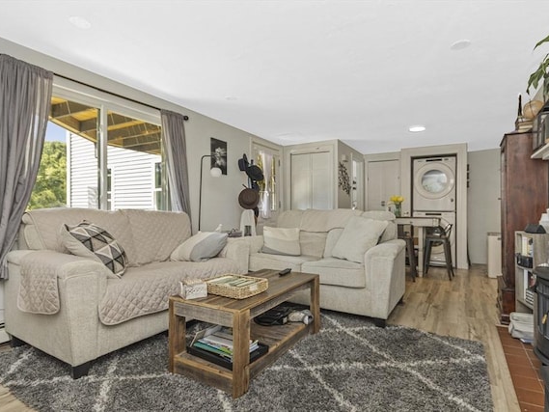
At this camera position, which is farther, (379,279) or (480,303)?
(480,303)

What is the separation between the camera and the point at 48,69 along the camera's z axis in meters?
2.57

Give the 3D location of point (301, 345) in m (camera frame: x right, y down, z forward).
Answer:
(0.19, 0.97, 2.21)

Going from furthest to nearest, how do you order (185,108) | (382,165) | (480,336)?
(382,165), (185,108), (480,336)

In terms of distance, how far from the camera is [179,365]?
1828 millimetres

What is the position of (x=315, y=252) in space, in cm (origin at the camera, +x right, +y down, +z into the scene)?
(47, 52, 356)

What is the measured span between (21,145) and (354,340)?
9.29 ft

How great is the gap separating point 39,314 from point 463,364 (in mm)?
2618

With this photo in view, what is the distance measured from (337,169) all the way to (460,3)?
139 inches

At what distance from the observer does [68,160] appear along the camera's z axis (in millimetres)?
2840

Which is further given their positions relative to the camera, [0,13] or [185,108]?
[185,108]

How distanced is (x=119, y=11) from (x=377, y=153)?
5644 millimetres

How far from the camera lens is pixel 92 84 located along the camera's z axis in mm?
2858

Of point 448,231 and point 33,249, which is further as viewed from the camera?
point 448,231

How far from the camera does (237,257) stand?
3.00 m

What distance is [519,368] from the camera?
1.92 metres

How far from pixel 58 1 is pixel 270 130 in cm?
317

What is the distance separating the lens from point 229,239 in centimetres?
313

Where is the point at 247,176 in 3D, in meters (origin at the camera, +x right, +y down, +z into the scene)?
(-0.41, -0.45, 4.80)

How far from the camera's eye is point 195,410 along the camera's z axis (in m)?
1.51

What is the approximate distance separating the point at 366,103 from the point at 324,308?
228 centimetres

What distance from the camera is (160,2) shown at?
186cm

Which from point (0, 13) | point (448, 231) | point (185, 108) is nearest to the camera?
point (0, 13)
